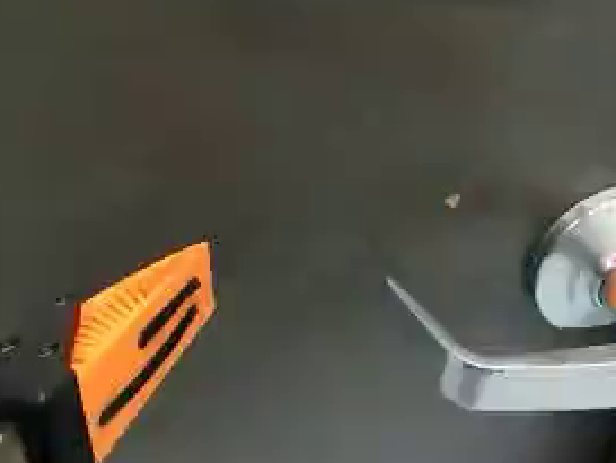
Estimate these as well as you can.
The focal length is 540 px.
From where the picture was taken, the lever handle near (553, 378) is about 0.200 metres away.
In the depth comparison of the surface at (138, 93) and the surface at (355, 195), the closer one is the surface at (138, 93).
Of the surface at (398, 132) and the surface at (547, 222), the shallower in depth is the surface at (398, 132).
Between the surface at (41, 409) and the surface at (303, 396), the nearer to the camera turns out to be the surface at (41, 409).
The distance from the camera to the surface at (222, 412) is 0.297 metres.
